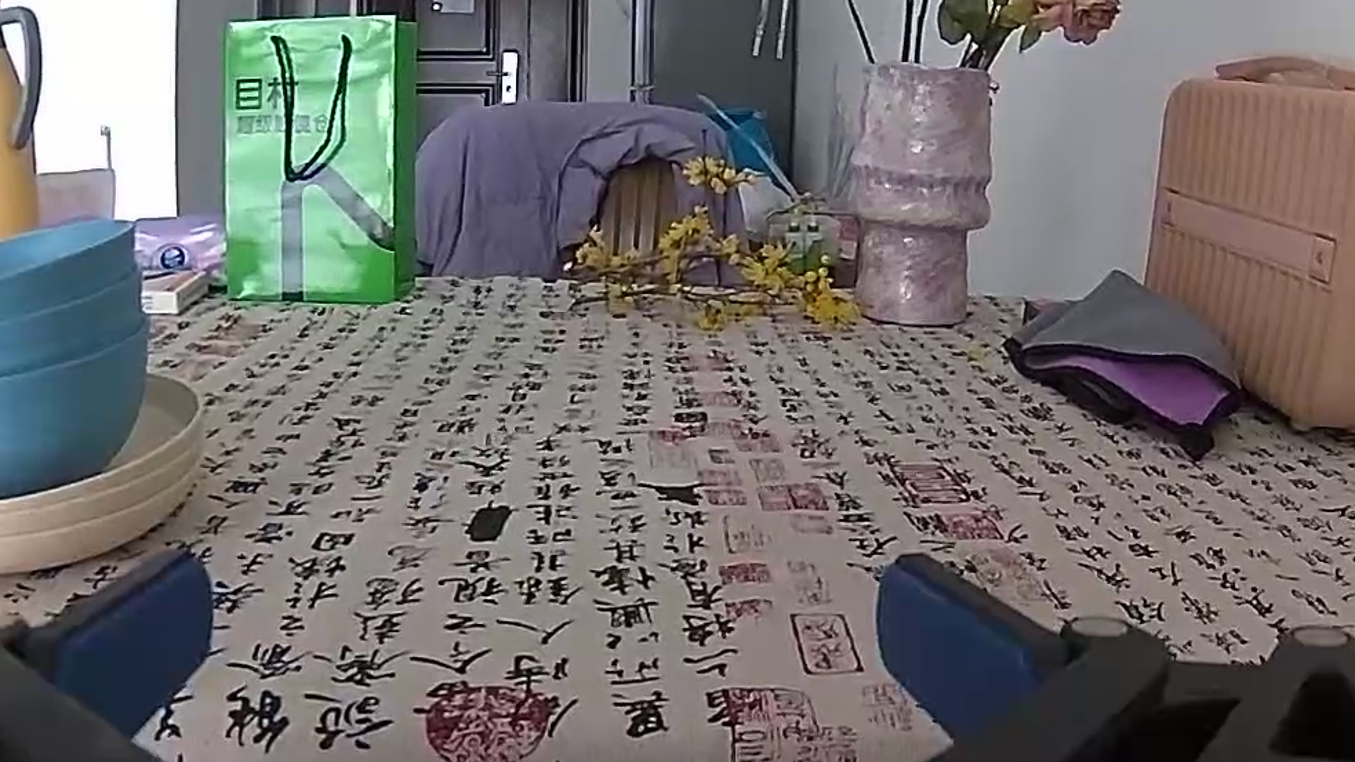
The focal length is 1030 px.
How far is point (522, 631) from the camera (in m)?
0.39
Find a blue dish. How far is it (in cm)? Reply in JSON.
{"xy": [43, 428], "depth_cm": 39.4}
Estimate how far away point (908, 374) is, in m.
0.76
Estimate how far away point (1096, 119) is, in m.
1.25
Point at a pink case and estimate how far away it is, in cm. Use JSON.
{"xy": [1322, 210], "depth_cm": 55.8}
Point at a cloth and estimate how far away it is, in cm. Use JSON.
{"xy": [511, 185], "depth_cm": 165.0}
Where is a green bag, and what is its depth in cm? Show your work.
Pixel: (319, 97)
Edge pixels: (225, 159), (414, 159)
Size in the image = 414 - 225 = 189 px
Physical size ≈ 19.0 cm
Distance = focal length * physical size / size in the image = 1030 * 19.0 / 189 = 103.5 cm
